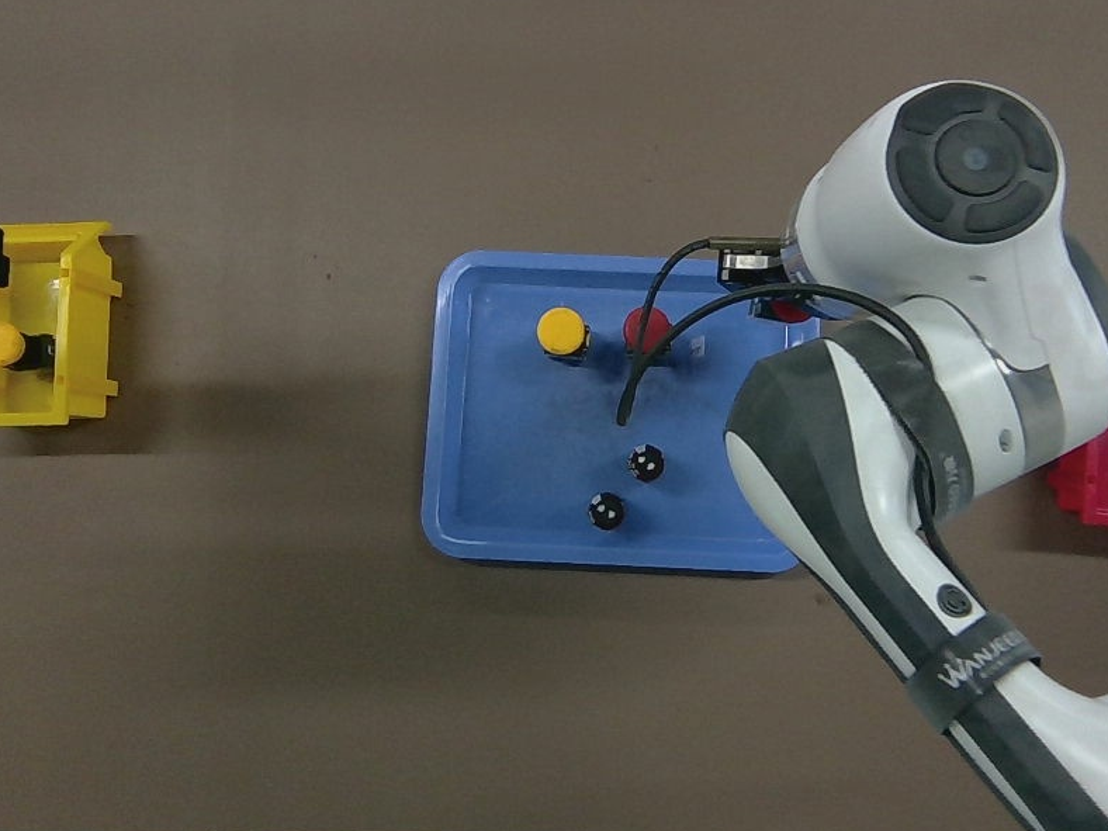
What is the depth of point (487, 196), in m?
0.879
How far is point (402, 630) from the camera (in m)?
0.836
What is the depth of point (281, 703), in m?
0.818
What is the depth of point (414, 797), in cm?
81.4
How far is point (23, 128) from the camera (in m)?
0.883
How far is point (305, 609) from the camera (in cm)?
83.4
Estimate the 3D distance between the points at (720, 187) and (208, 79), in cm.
48.0
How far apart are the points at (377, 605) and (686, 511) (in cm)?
28.1
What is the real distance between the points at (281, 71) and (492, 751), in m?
0.636
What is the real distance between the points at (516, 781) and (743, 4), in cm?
71.9
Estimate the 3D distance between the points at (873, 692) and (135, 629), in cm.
63.3
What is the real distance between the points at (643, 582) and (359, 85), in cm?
52.1
